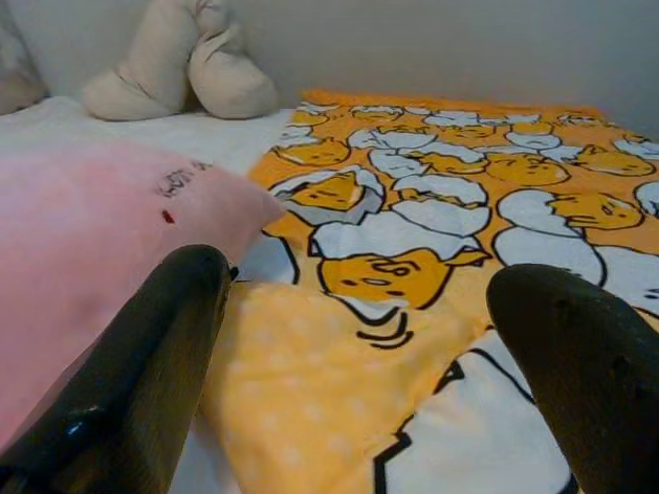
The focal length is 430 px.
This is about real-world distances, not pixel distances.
Query: I'm wondering how far the spot at (174, 233) is from the spot at (623, 161). Answer in a sentence.
Result: I get 83.2 centimeters.
Query: What's the length of the vector from the blanket at (415, 277) to the spot at (40, 120)? Tell me briefly.
Result: Close to 107.6 centimeters.
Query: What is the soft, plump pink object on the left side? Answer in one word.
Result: Pillow
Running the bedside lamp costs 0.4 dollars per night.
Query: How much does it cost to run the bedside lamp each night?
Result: 0.4 dollars
Query: The spot at (350, 285) to the spot at (242, 132), how far? Tell me briefly.
Result: Best guess: 64.9 centimeters.
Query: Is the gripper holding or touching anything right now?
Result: The gripper's fingers are open with nothing clearly held between them, though they are close to the bedding.
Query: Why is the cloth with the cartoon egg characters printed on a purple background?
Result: It isn't purple; the background is orange.
Query: Would you say the blanket at (415, 277) or the spot at (153, 79) is farther from the camera? Answer in a sentence.
Result: The farther one is the spot at (153, 79).
